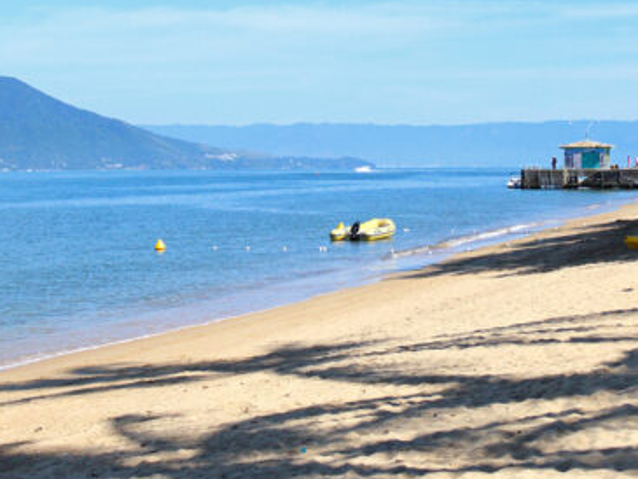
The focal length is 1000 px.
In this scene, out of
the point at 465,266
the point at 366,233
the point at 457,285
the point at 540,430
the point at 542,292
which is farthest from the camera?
the point at 366,233

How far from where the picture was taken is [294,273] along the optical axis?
3359 centimetres

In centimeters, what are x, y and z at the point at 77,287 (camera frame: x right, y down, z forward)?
(-742, 148, 3064)

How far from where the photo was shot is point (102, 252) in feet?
142

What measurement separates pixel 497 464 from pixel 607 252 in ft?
67.5

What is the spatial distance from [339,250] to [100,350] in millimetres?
23337

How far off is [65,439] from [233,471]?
9.50ft

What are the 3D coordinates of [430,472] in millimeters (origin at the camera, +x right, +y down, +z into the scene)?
(836, 1746, 7443)

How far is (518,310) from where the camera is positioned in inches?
642

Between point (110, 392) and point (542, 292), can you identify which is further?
point (542, 292)

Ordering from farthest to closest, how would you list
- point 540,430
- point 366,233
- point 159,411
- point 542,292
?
point 366,233, point 542,292, point 159,411, point 540,430

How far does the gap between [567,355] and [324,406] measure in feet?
9.80

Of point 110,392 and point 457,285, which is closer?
point 110,392

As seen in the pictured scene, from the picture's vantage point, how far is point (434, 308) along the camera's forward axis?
18.5m

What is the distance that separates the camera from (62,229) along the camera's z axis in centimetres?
6002

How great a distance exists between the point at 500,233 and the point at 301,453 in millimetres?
38546

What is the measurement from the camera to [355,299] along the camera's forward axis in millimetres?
23705

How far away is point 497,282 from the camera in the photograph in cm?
2258

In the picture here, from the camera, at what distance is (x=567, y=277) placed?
2115 cm

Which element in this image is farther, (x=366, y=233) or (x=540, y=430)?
(x=366, y=233)

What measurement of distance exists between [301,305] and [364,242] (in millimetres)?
21417

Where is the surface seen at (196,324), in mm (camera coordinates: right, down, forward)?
(-2744, 1905, 22327)

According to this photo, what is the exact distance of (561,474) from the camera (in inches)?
277
